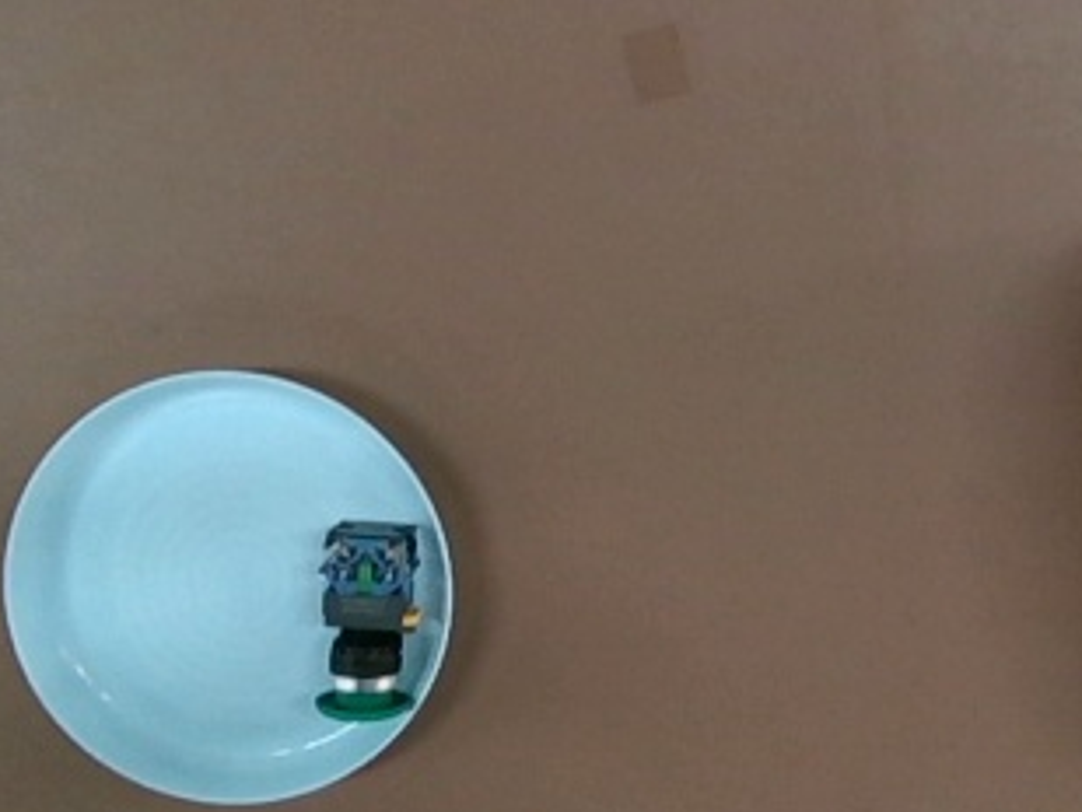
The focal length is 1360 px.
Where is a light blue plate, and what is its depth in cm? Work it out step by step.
Pixel: (152, 544)
Edge pixels: (5, 589), (453, 589)
Apparent size = 453 - 5 = 448 px
Physical size: about 18.5 cm
Depth = focal length * physical size / apparent size = 1360 * 18.5 / 448 = 56.2 cm
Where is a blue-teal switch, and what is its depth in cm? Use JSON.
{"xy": [369, 614], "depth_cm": 54.9}
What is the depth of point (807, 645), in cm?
58.6
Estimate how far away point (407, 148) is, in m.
0.560
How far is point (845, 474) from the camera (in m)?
0.579
